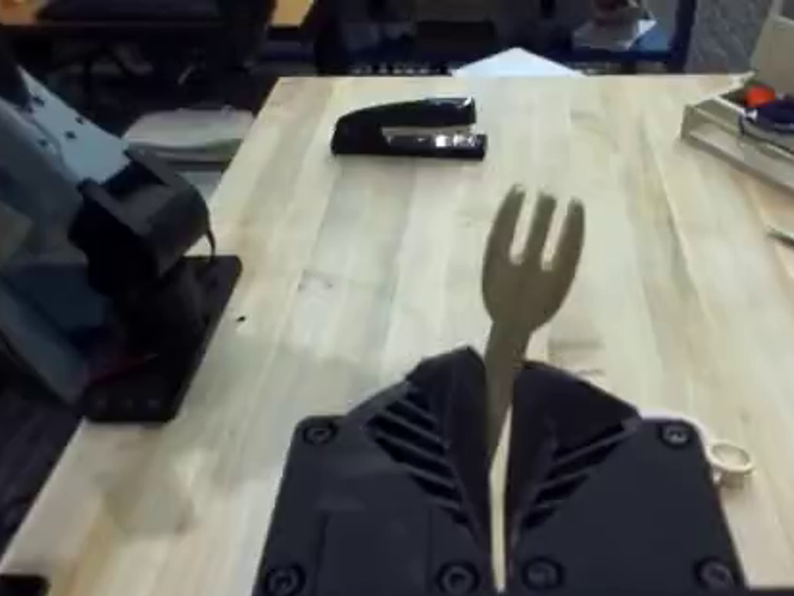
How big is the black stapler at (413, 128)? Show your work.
True size ≈ 15.4 cm
Endpoints: (335, 128), (470, 128)
Size in the image = 470 - 335 = 135 px
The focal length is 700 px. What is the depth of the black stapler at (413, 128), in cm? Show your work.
Depth = focal length × true size / size in the image = 700 × 15.4 / 135 = 79.9 cm
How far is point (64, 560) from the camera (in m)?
0.45
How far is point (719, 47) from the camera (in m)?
3.07
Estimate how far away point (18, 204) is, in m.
1.26
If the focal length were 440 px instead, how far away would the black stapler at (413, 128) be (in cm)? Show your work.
Depth = focal length × true size / size in the image = 440 × 15.4 / 135 = 50.2 cm
